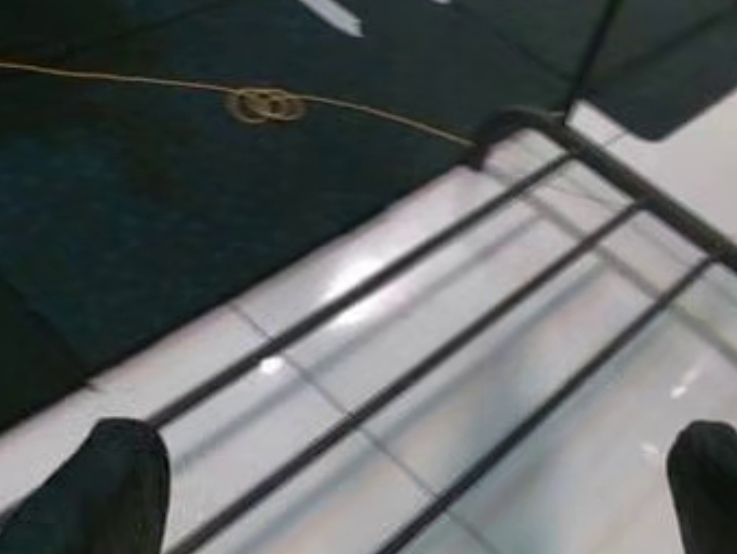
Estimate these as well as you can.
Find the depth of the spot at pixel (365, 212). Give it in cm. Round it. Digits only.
105

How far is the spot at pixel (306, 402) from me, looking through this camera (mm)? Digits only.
866

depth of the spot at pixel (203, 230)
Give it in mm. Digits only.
965

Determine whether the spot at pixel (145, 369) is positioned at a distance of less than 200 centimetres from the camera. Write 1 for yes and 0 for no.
1

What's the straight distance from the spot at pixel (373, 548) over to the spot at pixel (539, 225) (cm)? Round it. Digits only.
50

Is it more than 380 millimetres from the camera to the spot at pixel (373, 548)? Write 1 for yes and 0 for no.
1

